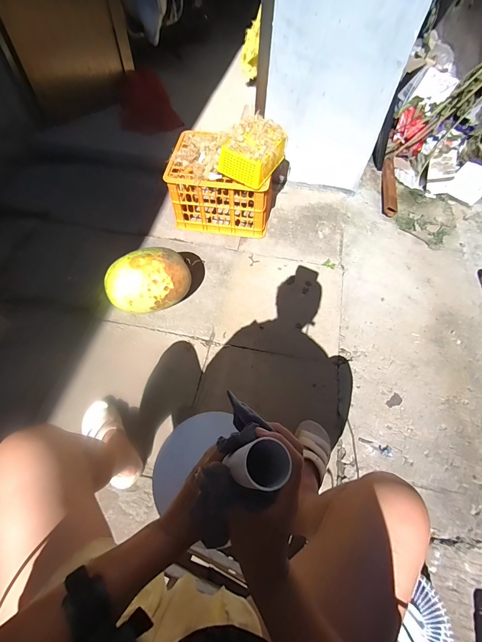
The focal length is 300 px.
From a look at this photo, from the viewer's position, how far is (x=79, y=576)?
13.07 inches

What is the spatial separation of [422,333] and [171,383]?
1027 mm

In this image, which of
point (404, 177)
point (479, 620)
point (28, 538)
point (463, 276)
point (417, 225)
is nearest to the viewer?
point (28, 538)

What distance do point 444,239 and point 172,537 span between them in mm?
1761

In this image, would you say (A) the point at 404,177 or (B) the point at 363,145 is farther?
(A) the point at 404,177

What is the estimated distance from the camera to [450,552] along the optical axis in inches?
31.33

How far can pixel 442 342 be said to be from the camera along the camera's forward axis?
122.0 cm

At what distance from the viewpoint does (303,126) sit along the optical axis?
1.419 meters

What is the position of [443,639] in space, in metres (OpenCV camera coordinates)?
(0.435, 0.684, 0.647)

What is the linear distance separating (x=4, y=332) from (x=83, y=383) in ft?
1.413

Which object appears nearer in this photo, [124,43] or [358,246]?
[358,246]

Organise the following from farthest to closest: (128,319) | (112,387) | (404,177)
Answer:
(404,177) > (128,319) > (112,387)

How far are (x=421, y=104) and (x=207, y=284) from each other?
1.708 metres

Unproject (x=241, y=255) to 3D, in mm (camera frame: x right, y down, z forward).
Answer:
(3, -314, 1438)

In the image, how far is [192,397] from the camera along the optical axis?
1.067 metres

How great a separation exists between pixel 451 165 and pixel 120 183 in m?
2.035

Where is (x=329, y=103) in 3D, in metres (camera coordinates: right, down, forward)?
(0.388, -0.957, 1.322)

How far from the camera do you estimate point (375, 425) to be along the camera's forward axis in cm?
102.8

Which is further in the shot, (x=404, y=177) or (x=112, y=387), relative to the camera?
(x=404, y=177)

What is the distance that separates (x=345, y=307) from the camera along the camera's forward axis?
1299mm

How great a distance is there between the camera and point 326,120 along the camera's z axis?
138.3 centimetres

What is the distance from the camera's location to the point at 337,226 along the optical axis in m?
1.527

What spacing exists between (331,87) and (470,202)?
1.016 m
